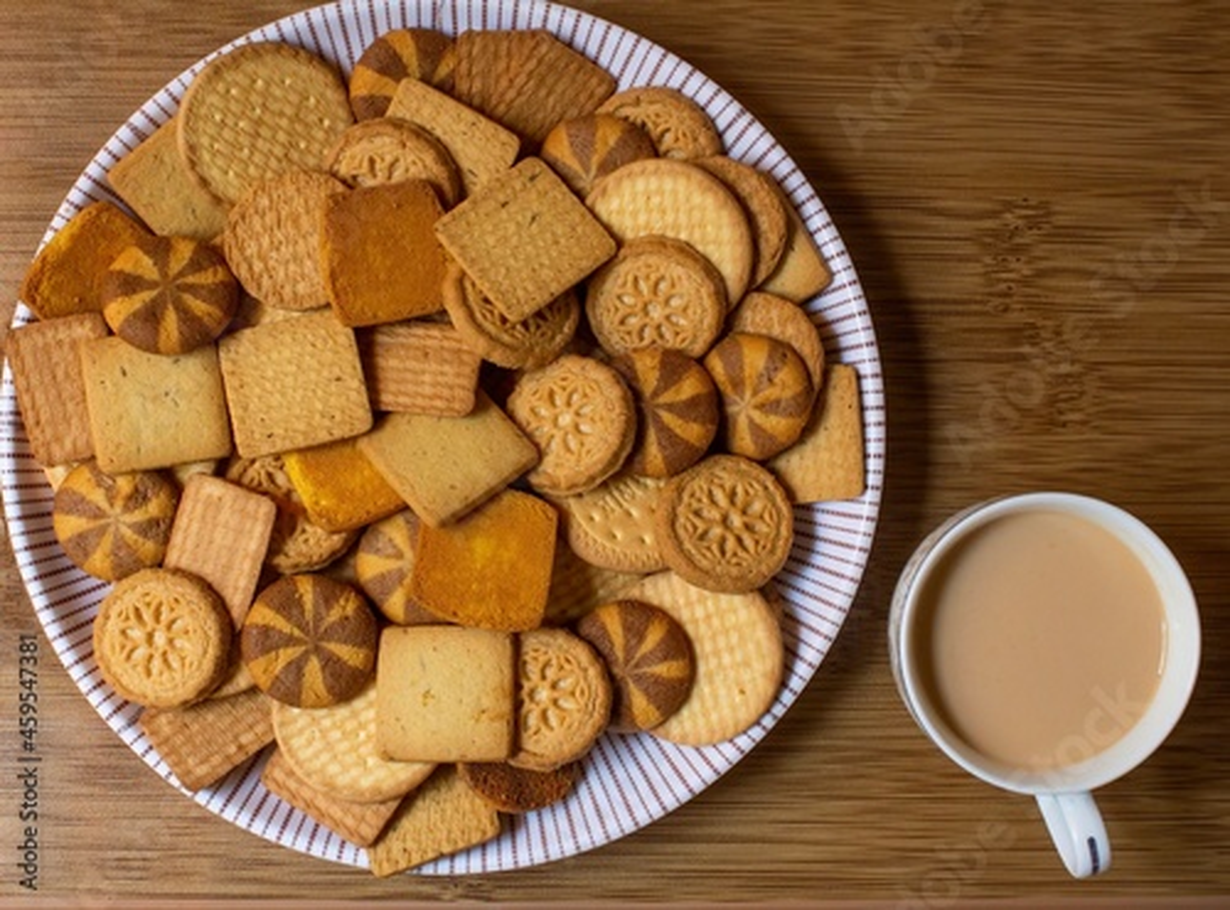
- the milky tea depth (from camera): 56.6 cm.
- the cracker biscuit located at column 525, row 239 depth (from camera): 55.5 cm.
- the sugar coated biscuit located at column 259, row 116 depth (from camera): 56.9 cm.
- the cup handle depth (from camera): 55.1 cm.
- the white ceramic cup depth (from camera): 56.2 cm.
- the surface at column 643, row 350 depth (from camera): 56.9 cm.
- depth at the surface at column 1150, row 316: 62.1 cm.
